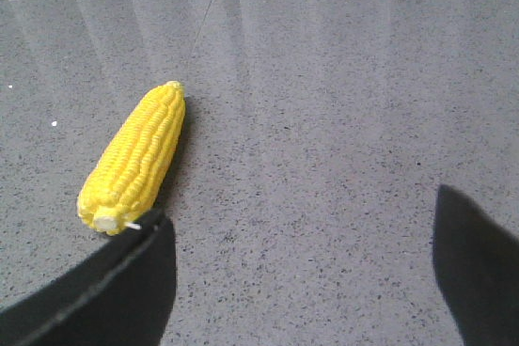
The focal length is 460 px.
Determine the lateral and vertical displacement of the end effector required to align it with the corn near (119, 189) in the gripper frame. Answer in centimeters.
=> 12.6 centimeters to the left; 9.0 centimeters down.
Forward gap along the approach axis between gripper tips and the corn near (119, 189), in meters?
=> 0.180 meters.
